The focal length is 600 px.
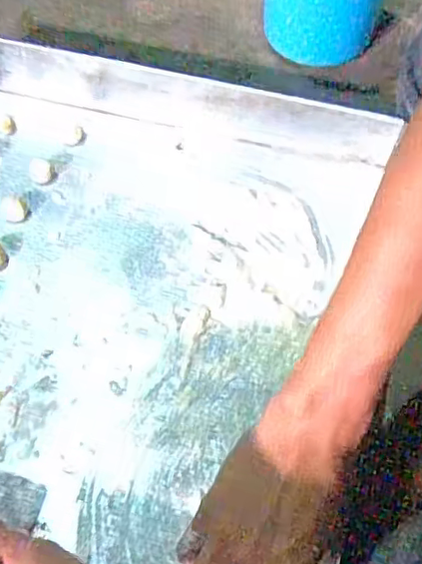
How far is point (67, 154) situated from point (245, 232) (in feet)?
0.61

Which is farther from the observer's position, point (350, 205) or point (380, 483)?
point (350, 205)

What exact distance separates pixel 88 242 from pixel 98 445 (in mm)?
180

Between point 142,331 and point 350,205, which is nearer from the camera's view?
point 142,331

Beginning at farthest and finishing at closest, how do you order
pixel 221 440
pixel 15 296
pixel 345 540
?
pixel 15 296
pixel 221 440
pixel 345 540

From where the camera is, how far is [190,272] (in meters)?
0.51

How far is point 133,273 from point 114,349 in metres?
0.07

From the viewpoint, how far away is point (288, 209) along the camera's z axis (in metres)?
0.54

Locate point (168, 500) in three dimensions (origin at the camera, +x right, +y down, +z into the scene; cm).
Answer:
(-3.0, 15.3, 41.5)

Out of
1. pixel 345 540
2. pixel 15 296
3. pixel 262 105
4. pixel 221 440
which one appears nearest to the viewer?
pixel 345 540

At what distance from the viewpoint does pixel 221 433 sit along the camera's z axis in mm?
440

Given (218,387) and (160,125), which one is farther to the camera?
(160,125)

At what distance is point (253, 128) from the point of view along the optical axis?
57.0 centimetres

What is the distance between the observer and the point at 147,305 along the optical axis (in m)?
0.49

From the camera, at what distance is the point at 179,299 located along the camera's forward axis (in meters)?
0.49

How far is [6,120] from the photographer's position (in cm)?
57.8

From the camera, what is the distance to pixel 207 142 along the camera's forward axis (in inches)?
22.62

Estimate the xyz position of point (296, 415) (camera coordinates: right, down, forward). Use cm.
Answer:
(4.6, 7.2, 32.0)

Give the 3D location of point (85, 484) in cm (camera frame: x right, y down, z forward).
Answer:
(-8.9, 14.4, 41.9)

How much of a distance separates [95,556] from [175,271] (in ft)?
0.75

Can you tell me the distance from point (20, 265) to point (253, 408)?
23.0cm

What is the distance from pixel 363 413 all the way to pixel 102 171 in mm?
354

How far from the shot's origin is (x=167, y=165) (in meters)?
0.57
